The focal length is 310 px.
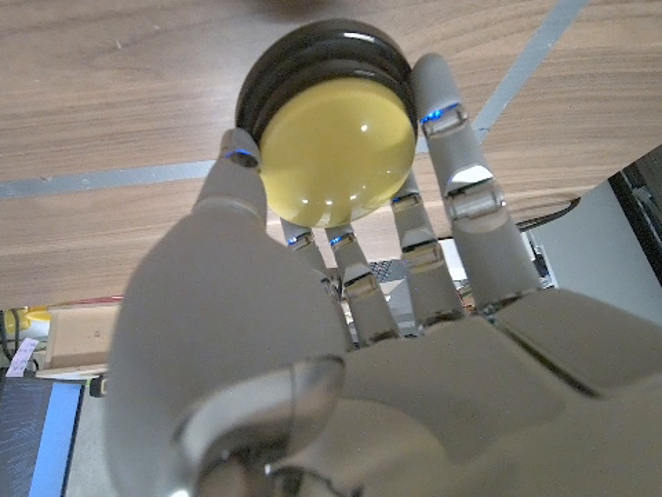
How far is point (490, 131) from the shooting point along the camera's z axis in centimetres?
26.7

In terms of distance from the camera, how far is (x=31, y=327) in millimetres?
590

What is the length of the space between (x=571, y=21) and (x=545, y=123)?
0.091 meters

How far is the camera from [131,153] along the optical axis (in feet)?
0.679

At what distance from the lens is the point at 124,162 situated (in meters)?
0.212

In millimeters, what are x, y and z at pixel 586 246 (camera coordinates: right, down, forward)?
(1075, -3, 1418)

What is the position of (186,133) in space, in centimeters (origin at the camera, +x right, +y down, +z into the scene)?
(-9.8, -7.1, 20.2)

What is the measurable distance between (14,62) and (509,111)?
0.311 meters

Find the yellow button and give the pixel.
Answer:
(339,164)

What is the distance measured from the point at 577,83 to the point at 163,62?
0.273 m

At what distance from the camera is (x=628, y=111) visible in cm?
28.1

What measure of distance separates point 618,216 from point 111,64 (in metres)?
1.952

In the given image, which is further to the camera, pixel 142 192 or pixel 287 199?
pixel 142 192

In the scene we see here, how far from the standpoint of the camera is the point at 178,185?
24.6 cm

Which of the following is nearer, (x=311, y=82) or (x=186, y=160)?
(x=311, y=82)

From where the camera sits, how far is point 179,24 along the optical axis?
14.5 centimetres

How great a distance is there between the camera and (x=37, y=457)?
71.0 cm
